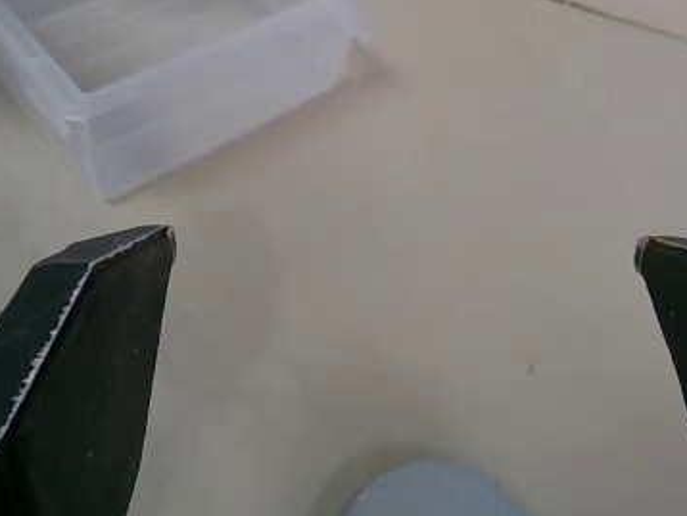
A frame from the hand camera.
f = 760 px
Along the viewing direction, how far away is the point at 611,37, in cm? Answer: roughly 29.7 centimeters
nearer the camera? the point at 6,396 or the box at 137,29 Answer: the point at 6,396
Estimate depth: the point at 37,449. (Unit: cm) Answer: roughly 6.3 centimeters
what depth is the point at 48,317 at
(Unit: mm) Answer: roughly 69 millimeters
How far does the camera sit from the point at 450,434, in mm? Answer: roughly 183 millimeters
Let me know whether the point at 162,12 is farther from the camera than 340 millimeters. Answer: no
